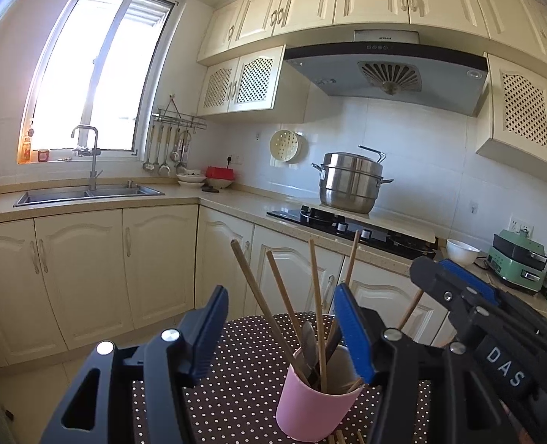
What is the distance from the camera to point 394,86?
883 millimetres

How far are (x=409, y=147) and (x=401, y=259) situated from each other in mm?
736

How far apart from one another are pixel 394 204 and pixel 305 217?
1.734 ft

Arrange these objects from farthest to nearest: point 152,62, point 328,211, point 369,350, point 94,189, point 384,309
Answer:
point 152,62 → point 94,189 → point 328,211 → point 384,309 → point 369,350

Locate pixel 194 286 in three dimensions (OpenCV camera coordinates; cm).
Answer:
(-48.1, 38.8, 131.5)

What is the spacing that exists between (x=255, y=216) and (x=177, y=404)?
948 mm

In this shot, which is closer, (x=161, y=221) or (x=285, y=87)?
(x=161, y=221)

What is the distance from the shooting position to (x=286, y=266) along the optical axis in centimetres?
91.8

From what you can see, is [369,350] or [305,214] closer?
[369,350]

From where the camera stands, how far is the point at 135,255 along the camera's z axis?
3.175 ft

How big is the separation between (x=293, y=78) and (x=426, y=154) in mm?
903

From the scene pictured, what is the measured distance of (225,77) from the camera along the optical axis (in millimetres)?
1433

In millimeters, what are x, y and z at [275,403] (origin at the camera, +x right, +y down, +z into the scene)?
(1, 239, 240)

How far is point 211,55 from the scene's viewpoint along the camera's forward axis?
1.341m

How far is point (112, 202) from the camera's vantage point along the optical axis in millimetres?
825

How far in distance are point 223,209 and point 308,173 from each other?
651 mm

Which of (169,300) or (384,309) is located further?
(169,300)

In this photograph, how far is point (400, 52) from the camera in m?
0.611

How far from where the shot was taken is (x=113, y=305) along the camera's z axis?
0.896 metres

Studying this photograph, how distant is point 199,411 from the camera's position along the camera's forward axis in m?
0.205

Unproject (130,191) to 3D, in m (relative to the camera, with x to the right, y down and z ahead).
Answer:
(-0.830, -0.183, 1.159)

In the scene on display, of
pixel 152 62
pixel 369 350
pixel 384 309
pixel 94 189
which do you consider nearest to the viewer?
pixel 369 350

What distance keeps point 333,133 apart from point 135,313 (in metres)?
1.547
